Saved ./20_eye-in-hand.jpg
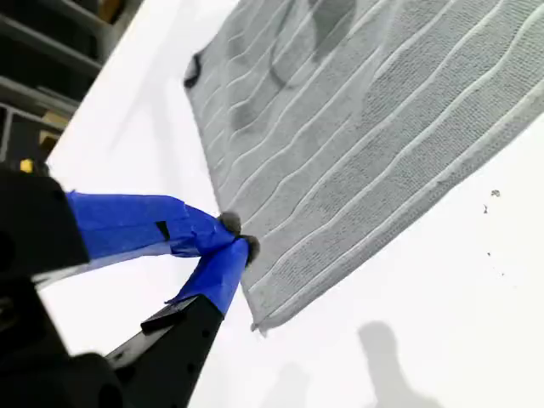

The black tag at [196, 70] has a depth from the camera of 397 millimeters.
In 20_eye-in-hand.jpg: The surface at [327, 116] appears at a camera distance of 254 millimeters.
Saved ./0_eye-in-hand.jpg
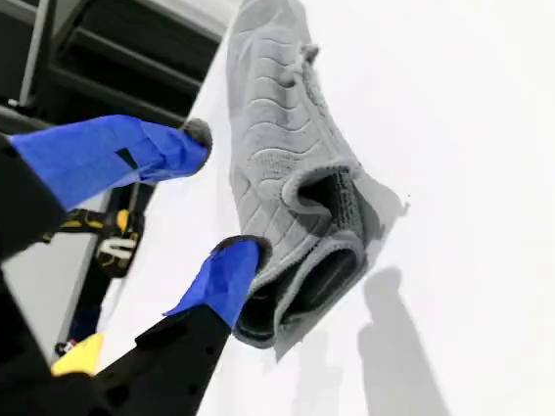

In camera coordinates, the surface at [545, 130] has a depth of 121 millimeters.
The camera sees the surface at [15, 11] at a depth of 1056 millimeters.
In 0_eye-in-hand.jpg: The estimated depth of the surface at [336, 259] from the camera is 174 millimeters.
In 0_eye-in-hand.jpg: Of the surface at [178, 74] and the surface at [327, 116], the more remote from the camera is the surface at [178, 74].
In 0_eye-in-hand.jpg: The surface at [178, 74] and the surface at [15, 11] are 399 millimeters apart.
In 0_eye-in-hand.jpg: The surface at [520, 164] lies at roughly 125 millimeters from the camera.
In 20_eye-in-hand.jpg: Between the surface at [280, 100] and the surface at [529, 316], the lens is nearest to the surface at [529, 316].
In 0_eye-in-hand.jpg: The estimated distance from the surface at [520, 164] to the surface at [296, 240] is 83 millimeters.
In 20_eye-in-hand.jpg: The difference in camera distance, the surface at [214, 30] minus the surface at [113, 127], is -139 millimeters.
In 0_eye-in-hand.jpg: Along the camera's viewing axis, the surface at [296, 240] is 174 millimeters out.
